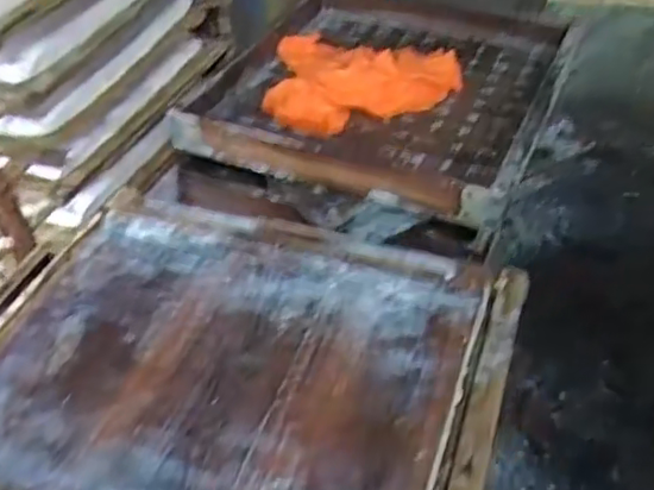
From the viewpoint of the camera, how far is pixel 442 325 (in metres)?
0.754

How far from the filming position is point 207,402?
0.705 metres

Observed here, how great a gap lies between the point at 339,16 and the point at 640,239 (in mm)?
1184

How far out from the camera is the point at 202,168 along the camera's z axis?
1206mm

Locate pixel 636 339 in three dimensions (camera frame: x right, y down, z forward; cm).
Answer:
(78.1, 23.8, 176.5)

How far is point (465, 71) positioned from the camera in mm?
1295

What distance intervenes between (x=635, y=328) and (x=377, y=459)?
1382 mm

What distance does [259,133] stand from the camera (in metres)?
1.083

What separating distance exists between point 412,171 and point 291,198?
0.210m

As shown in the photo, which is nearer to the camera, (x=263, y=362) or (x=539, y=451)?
(x=263, y=362)

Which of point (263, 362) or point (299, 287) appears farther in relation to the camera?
point (299, 287)

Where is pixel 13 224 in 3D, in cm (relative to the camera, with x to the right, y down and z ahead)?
(-51.2, -3.4, 114.3)

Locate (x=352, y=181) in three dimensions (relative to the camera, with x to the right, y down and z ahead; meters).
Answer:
(0.038, -0.094, 1.039)

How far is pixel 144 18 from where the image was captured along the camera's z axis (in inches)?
52.40

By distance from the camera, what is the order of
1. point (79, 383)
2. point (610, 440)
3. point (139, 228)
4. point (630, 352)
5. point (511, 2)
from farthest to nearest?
point (511, 2), point (630, 352), point (610, 440), point (139, 228), point (79, 383)

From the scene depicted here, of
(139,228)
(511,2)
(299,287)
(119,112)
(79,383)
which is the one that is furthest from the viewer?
(511,2)

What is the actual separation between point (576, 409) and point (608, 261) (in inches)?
23.04

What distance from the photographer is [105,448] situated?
0.671m

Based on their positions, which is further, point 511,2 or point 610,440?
point 511,2

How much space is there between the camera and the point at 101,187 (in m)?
1.317

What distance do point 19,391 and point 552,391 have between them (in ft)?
4.362

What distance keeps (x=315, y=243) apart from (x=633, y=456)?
3.503 ft

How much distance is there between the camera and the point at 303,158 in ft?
3.457
